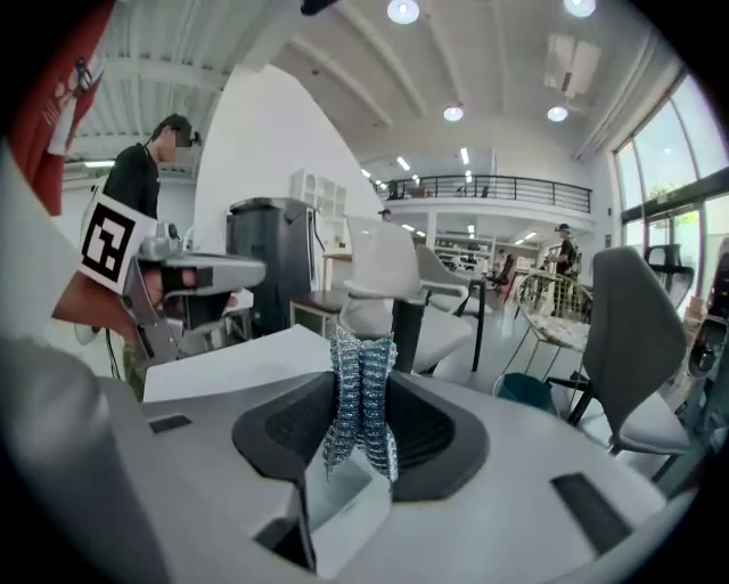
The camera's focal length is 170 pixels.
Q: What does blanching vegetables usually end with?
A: A plunge into ice water
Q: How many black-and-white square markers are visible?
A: There is one black-and-white square marker.
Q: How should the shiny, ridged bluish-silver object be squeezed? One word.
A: Gently
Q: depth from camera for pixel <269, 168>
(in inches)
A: Approximately 72.8 inches
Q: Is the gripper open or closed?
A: Closed on an object
